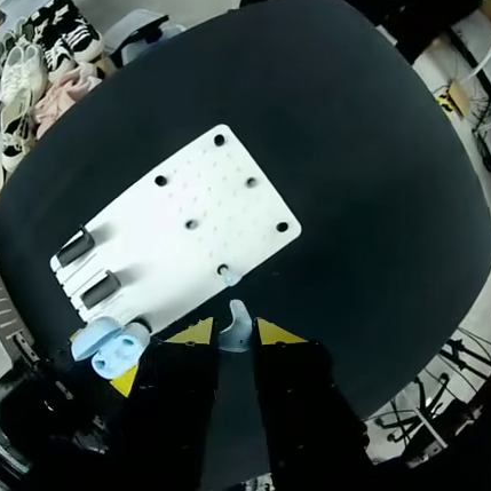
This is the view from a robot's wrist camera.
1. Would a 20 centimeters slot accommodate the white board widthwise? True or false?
True
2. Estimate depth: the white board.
~26.4 centimeters
